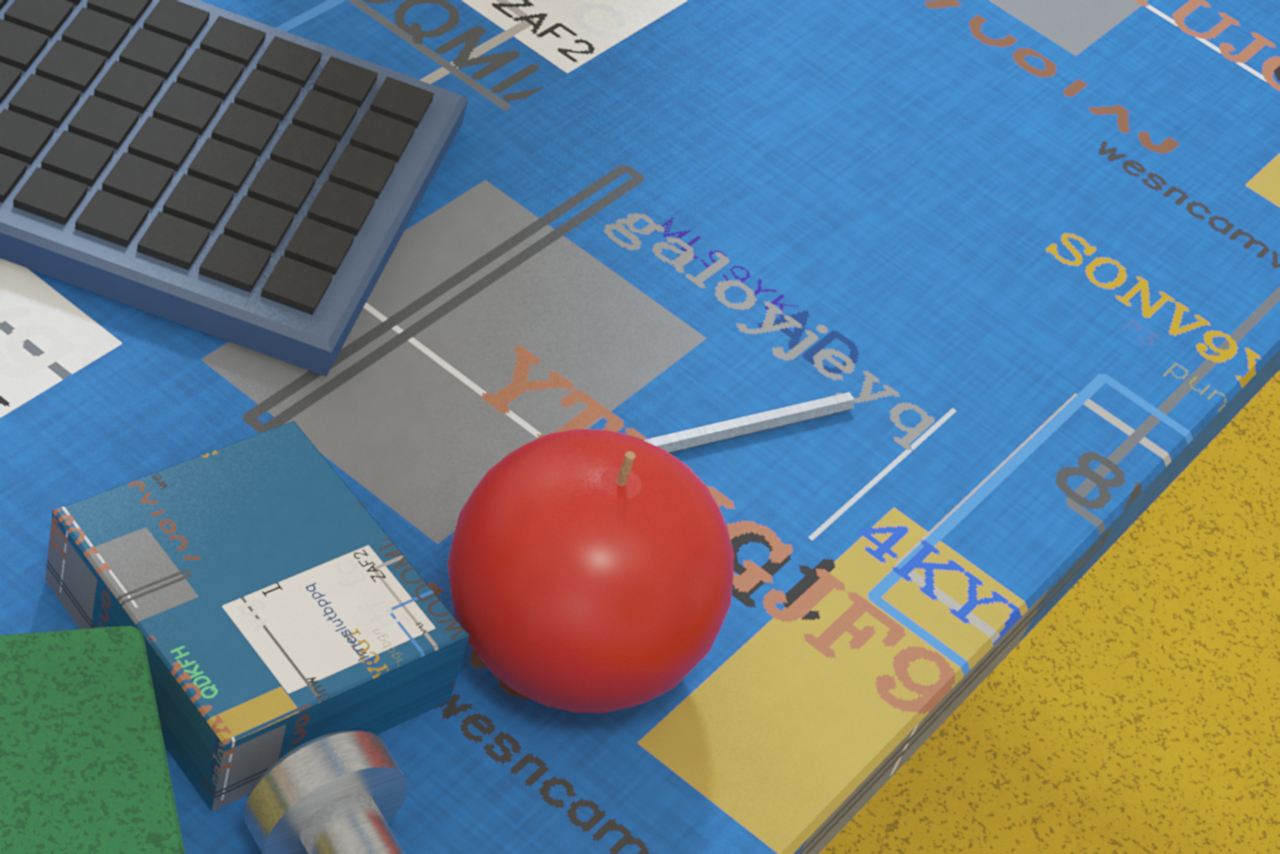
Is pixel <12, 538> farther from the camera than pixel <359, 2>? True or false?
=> false
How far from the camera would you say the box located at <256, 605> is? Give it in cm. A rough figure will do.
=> 62 centimeters
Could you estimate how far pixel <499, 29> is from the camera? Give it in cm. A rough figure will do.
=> 86 centimeters
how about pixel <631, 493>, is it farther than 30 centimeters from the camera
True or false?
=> true
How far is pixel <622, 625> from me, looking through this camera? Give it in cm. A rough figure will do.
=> 62 centimeters
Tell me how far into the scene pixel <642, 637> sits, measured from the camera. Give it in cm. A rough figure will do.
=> 62 centimeters
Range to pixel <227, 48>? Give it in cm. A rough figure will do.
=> 79 centimeters
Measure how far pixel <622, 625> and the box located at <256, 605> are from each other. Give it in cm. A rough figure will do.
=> 9 centimeters
